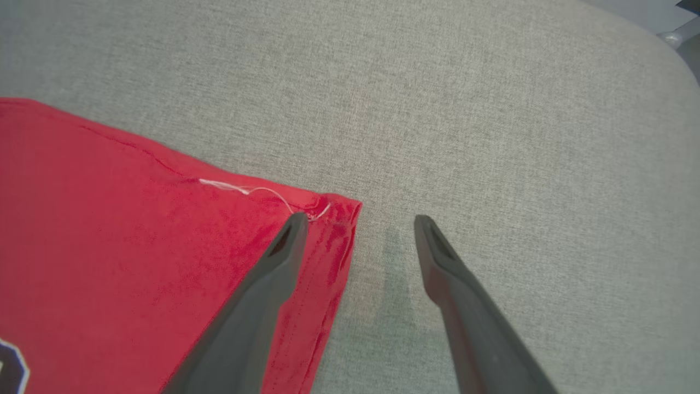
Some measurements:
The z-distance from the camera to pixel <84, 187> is fourteen centimetres.
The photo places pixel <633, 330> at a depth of sixteen centimetres.
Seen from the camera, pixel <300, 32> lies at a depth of seventeen centimetres.
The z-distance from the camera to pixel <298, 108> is sixteen centimetres.
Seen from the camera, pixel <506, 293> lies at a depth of sixteen centimetres.
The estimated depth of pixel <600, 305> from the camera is sixteen centimetres.
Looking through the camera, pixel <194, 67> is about sixteen centimetres away.
